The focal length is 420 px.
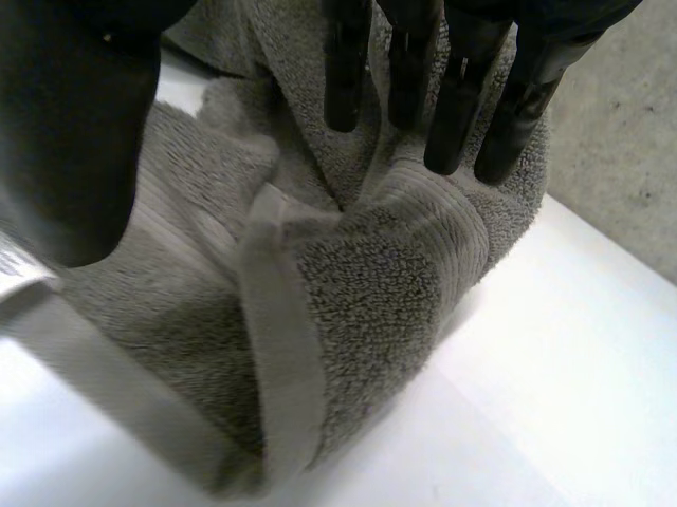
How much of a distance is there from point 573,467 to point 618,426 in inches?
3.03

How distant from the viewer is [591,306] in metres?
0.470

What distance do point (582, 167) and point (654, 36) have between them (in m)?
0.183

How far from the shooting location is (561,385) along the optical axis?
1.226 ft

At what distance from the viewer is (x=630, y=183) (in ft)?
1.947

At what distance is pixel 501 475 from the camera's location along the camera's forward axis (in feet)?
0.974

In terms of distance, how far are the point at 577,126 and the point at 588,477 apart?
502 millimetres

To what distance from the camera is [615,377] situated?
404 millimetres

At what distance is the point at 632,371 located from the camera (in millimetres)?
418

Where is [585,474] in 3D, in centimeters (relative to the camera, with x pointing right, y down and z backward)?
(19.6, 17.6, -32.2)

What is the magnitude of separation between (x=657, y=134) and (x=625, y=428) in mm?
417

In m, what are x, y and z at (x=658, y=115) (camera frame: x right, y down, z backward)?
(0.439, -0.183, -0.560)

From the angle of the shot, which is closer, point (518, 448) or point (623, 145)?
point (518, 448)

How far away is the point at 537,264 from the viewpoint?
0.490 m

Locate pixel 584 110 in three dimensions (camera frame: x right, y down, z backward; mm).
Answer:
(371, -207, -613)

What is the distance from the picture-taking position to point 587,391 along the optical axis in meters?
0.379

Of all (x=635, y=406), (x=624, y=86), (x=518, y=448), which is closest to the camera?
(x=518, y=448)

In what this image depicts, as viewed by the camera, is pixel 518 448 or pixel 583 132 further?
pixel 583 132

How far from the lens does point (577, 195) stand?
0.640 metres

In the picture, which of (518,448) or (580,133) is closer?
(518,448)

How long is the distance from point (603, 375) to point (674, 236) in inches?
12.10

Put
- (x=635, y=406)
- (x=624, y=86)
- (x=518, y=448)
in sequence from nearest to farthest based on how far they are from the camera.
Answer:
1. (x=518, y=448)
2. (x=635, y=406)
3. (x=624, y=86)

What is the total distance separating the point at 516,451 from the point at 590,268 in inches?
12.37
